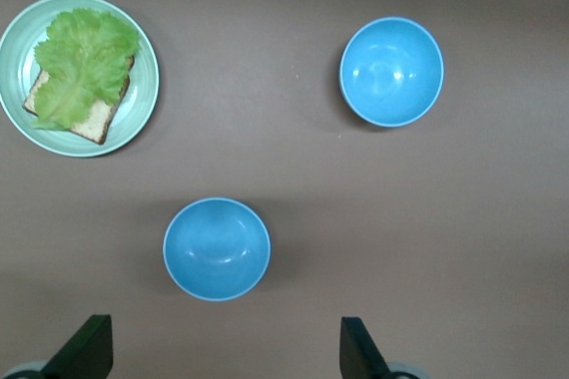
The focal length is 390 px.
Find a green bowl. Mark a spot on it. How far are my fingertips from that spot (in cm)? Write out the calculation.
Where the fingertips would meet: pixel (228, 325), depth ~ 16.4 cm
Green bowl: pixel (17, 69), depth ~ 48.5 cm
Forward = object depth - fingertip depth = 48.5 - 16.4 = 32.1 cm
Right of the fingertips ~ -28.7 cm
Down from the fingertips ~ -20.1 cm
Distance = sqrt(forward**2 + right**2 + down**2) = sqrt(32.1**2 + (-28.7)**2 + (-20.1)**2) = 47.5 cm
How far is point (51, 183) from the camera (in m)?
0.513
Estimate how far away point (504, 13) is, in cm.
53.0
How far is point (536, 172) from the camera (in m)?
0.558
